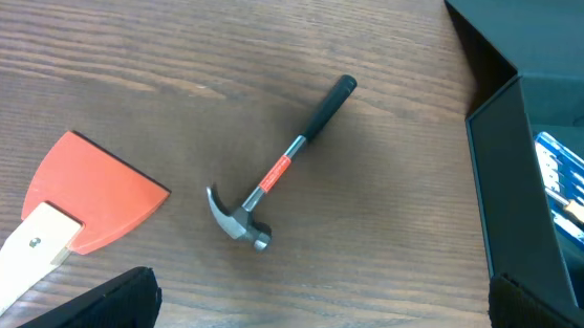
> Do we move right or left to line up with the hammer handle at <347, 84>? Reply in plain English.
Right for the hammer handle at <347, 84>.
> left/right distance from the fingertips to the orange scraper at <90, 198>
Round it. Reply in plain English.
0.18 meters to the left or so.
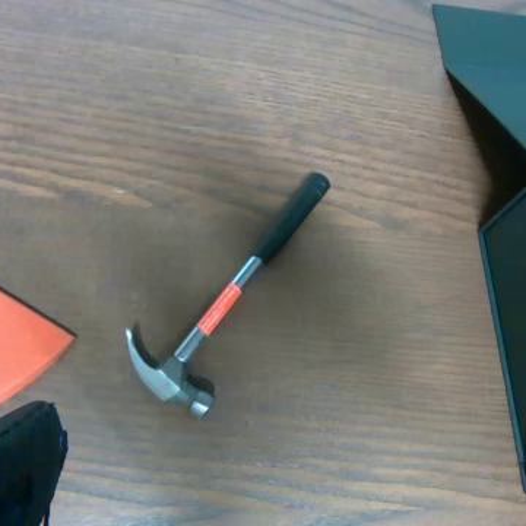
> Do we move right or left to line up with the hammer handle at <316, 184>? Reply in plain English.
Right for the hammer handle at <316, 184>.
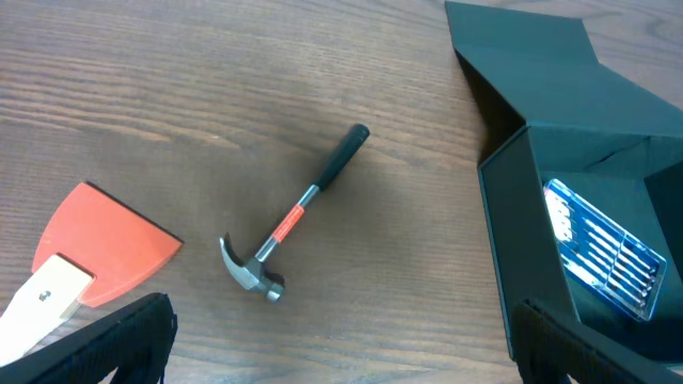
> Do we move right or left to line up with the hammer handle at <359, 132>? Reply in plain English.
Right for the hammer handle at <359, 132>.
